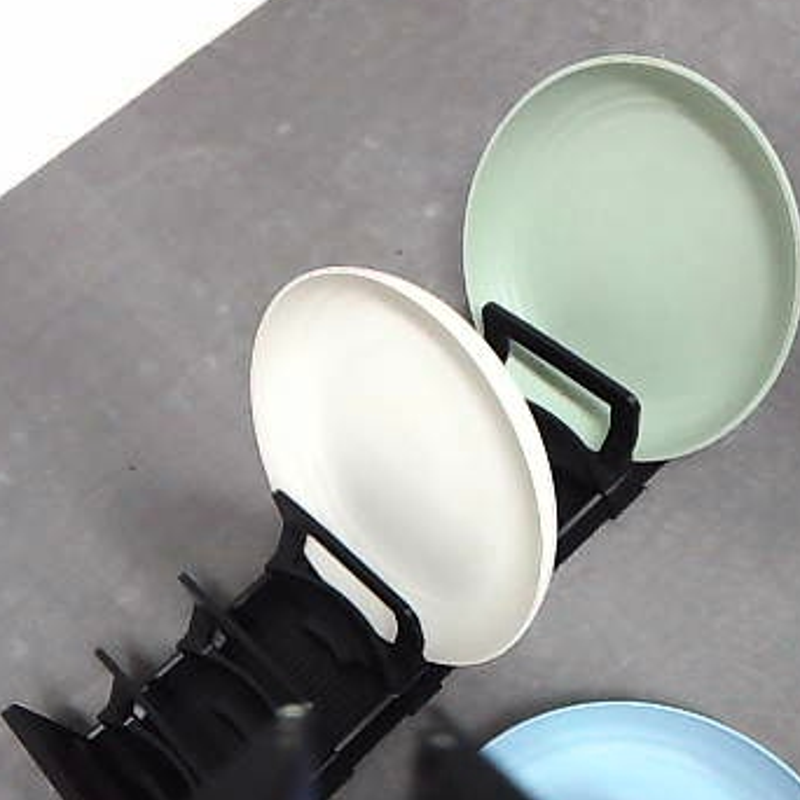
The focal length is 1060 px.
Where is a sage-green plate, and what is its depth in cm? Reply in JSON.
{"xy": [635, 228], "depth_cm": 54.9}
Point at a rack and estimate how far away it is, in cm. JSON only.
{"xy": [291, 642], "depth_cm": 57.6}
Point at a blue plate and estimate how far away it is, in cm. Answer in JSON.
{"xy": [665, 777], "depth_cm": 49.8}
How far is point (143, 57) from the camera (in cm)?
82.5
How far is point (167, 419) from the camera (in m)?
0.683
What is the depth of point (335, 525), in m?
0.559
